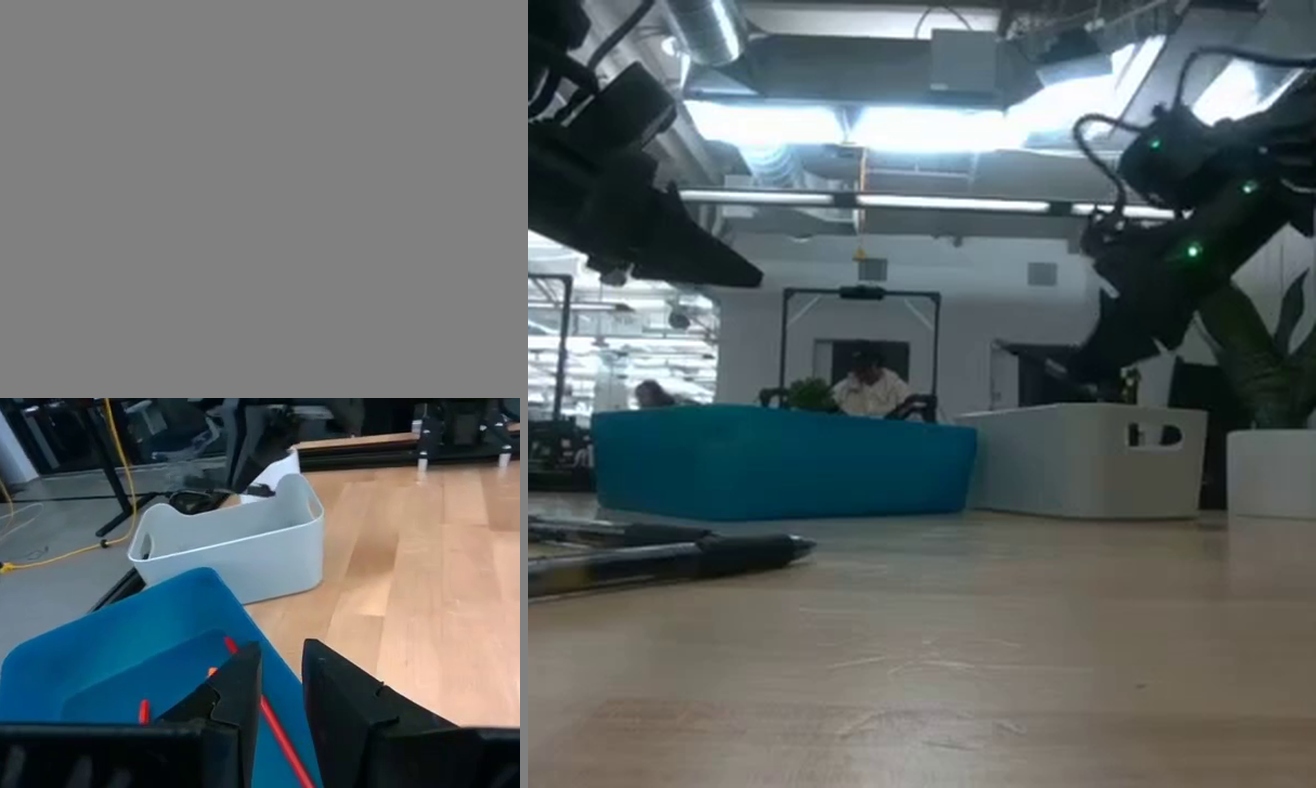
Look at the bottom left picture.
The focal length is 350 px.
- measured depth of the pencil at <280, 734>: 10 inches
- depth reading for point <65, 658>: 12 inches
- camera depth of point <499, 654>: 11 inches
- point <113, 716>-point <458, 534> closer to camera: point <113, 716>
